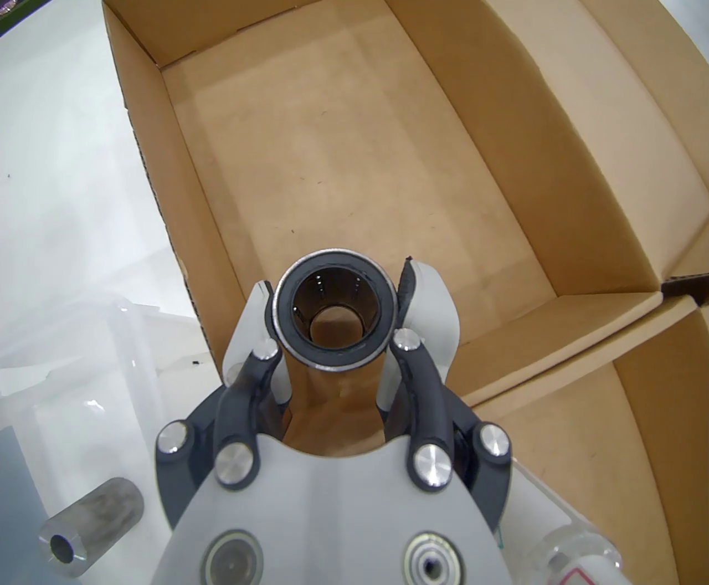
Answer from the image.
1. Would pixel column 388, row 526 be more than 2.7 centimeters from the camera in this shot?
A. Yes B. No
A
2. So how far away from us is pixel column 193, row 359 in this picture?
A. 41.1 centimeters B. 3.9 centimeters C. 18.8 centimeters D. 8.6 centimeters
C
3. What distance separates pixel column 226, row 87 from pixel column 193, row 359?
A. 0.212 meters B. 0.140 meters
A
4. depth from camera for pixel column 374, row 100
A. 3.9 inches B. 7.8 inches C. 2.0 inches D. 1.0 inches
B
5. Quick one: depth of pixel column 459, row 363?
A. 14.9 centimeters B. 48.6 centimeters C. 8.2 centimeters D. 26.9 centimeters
A
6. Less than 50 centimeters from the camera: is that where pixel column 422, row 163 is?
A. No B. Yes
B
